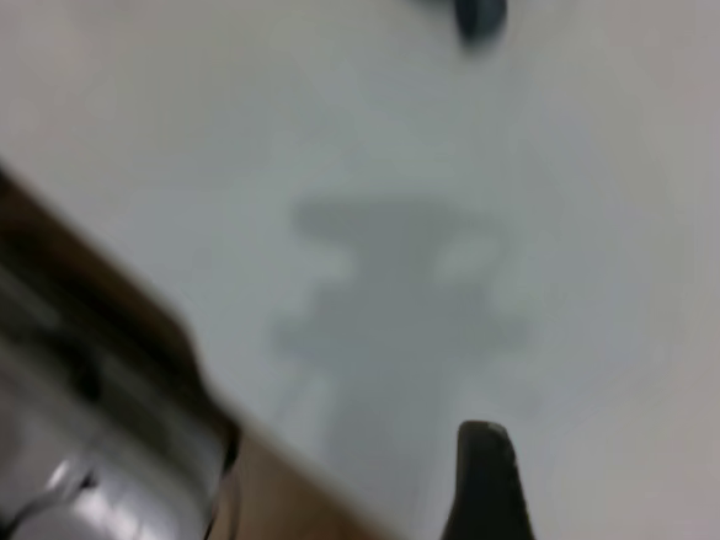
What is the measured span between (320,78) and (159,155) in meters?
0.112

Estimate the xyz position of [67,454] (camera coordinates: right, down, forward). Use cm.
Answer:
(-29.6, 18.7, 76.6)

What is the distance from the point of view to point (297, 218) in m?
0.478

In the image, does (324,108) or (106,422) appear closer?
(324,108)

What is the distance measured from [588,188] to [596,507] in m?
0.216

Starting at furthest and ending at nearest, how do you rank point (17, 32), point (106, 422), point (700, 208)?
1. point (106, 422)
2. point (700, 208)
3. point (17, 32)

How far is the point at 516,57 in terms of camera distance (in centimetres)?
47.8

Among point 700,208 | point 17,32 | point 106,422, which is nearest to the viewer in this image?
point 17,32

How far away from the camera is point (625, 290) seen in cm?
49.6

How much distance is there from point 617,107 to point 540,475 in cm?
24.8

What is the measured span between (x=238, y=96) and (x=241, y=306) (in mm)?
133

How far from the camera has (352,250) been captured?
48.2 centimetres

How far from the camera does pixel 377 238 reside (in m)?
0.483

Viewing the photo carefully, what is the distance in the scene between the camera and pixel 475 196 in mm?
484

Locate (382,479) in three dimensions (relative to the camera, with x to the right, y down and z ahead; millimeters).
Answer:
(15, 140, 501)

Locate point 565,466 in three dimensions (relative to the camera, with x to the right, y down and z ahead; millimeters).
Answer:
(138, 133, 507)

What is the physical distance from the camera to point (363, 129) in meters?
0.476

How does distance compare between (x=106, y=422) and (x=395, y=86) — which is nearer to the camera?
(x=395, y=86)

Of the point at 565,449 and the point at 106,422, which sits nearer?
the point at 565,449

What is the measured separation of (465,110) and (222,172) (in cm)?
16.0

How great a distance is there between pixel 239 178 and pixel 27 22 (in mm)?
156

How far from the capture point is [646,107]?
0.485 m

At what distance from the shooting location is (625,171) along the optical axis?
488mm
